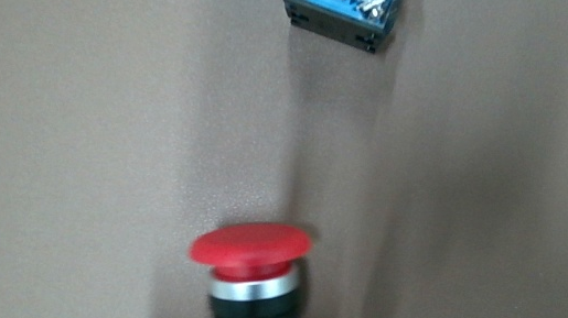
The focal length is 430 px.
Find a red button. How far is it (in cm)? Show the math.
Pixel: (253, 251)
Edge pixels: (189, 252), (306, 252)
Size in pixels = 306 − 189 = 117 px
True size ≈ 3.7 cm
Depth = focal length × true size / size in pixels = 430 × 3.7 / 117 = 13.6 cm
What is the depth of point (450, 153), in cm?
15.3
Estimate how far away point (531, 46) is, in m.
0.15
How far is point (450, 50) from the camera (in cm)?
15.2
